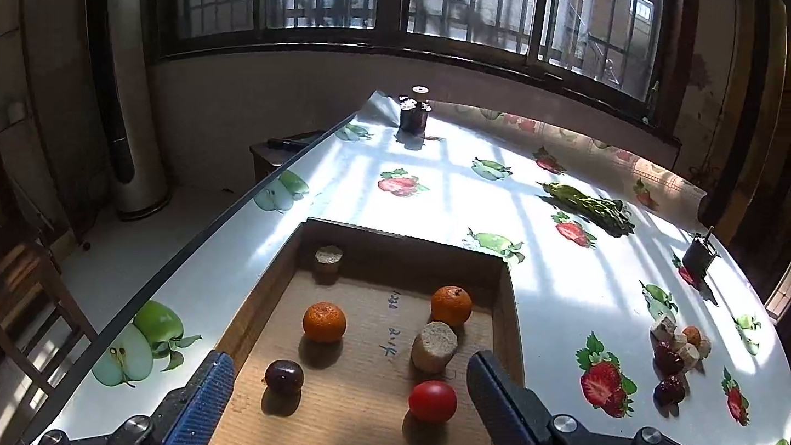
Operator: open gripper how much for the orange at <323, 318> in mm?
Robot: Approximately 33 millimeters
